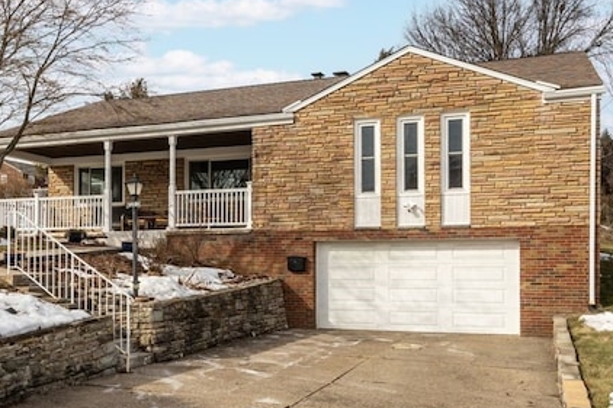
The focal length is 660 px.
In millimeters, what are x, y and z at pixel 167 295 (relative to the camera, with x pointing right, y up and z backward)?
(-2313, -1522, -10848)

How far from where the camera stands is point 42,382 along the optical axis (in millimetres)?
7571

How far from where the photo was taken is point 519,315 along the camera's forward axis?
1311 cm

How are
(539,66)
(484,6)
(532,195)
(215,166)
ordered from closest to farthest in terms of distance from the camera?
(532,195), (539,66), (215,166), (484,6)

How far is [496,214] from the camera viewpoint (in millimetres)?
13188

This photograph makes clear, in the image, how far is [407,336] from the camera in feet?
43.3

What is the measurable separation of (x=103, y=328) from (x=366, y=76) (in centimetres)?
805

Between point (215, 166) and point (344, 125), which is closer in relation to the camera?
point (344, 125)

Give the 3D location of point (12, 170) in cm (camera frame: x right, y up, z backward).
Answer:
(-2202, 249, -4766)

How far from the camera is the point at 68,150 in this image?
18.7 metres

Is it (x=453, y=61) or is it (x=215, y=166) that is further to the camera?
(x=215, y=166)

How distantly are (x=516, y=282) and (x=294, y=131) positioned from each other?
5608 mm

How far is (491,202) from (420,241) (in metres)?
1.64

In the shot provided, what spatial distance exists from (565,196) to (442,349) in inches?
152

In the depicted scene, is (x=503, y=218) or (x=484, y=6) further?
(x=484, y=6)

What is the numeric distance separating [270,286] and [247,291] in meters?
1.24

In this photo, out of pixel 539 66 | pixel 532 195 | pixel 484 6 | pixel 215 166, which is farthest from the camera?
pixel 484 6

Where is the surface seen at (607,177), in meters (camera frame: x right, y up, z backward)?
(15.65, 1.39, -35.22)

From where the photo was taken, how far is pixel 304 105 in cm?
1457

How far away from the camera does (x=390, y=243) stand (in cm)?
1409

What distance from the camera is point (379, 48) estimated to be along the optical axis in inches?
1545

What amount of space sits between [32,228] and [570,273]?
9659 millimetres

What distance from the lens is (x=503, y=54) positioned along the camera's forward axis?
34.8 meters
